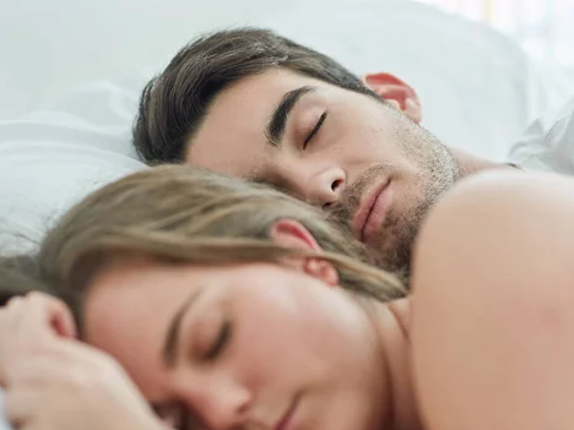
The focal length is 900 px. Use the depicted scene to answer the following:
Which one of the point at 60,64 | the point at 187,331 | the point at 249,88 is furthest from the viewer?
the point at 60,64

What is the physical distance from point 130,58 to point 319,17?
1.23 feet

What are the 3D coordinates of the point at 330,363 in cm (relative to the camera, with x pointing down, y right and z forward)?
(12, 3, 70)

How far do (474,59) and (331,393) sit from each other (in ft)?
3.94

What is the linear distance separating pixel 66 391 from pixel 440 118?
3.64ft

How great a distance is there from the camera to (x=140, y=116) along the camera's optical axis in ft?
4.43

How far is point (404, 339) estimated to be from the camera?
0.79 m

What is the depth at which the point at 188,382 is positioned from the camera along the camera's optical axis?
0.68 meters

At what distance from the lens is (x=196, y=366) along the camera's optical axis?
68 cm

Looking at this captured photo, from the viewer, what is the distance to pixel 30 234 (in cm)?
106

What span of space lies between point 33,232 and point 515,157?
0.75 metres

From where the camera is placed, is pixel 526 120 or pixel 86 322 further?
pixel 526 120

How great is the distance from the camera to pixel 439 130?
5.26 feet

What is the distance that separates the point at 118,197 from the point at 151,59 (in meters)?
0.96

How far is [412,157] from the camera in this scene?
1223 mm

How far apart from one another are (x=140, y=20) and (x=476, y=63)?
0.65 metres

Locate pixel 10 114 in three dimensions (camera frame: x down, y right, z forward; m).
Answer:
(-0.16, -0.45, 1.48)

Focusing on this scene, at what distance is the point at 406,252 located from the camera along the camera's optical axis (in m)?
1.14

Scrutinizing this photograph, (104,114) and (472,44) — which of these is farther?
(472,44)

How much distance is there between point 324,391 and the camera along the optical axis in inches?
27.2

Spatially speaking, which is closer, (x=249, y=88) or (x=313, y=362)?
(x=313, y=362)

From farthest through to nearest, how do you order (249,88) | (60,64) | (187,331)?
(60,64) → (249,88) → (187,331)

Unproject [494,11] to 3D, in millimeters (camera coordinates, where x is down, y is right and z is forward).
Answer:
(-660, 674, 2900)
